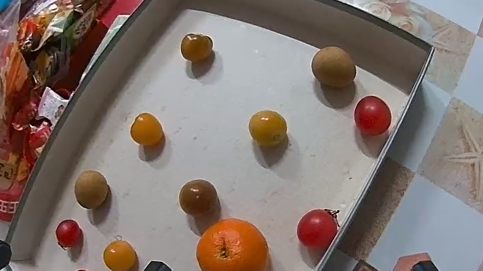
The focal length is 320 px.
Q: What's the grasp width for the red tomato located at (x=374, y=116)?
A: I'd put it at 2.2 cm.
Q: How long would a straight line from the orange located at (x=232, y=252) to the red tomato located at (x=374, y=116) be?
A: Close to 10.7 cm.
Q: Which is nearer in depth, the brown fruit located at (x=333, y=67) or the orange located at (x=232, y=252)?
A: The orange, I think.
